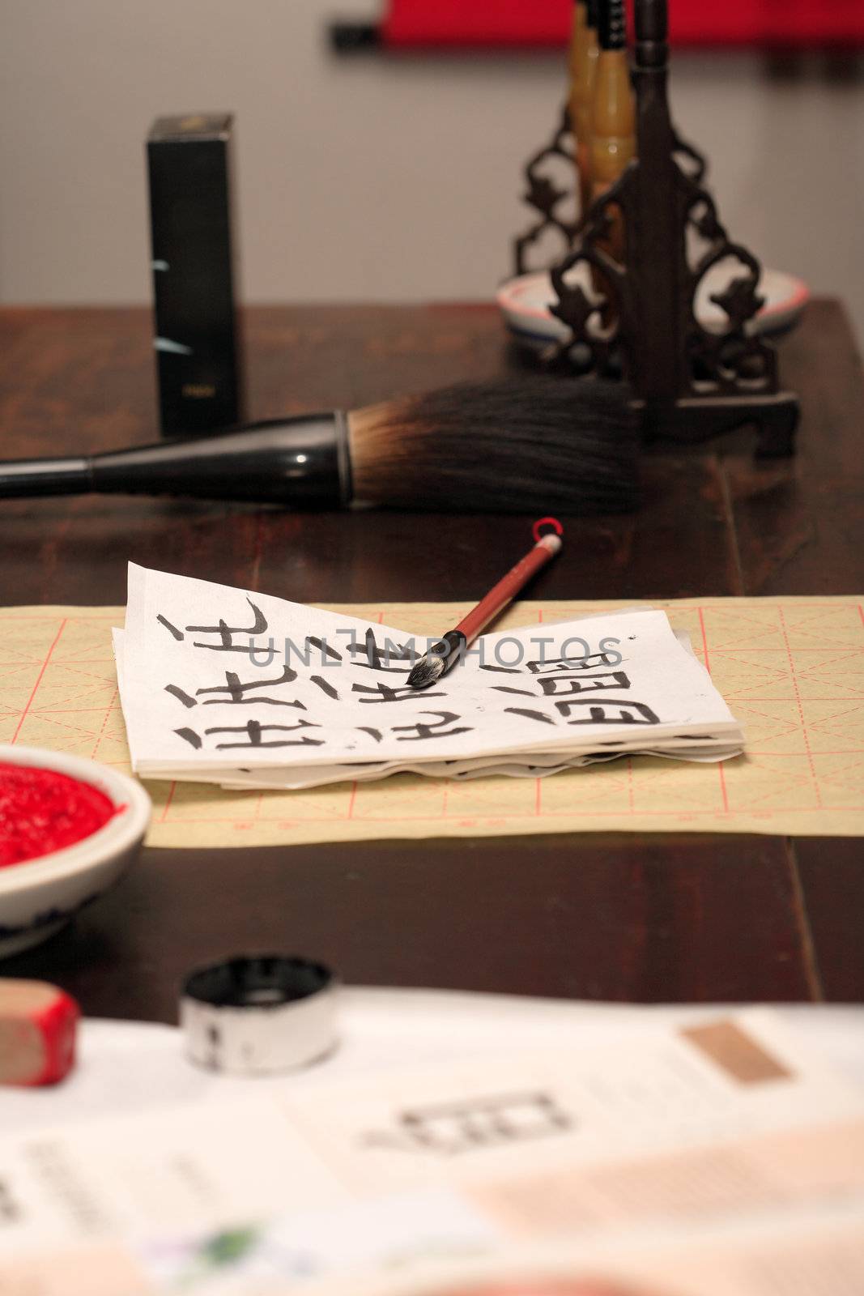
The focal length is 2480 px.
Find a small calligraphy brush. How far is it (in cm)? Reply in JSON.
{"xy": [487, 608], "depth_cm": 99.0}
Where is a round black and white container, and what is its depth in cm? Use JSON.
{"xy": [259, 1014], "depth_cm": 71.5}
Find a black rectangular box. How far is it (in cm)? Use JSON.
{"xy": [193, 274], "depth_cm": 125.1}
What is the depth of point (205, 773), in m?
0.864
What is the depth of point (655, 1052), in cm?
71.4
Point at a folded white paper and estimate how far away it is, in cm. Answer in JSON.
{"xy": [368, 709], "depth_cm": 90.7}
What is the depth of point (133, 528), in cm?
115.7
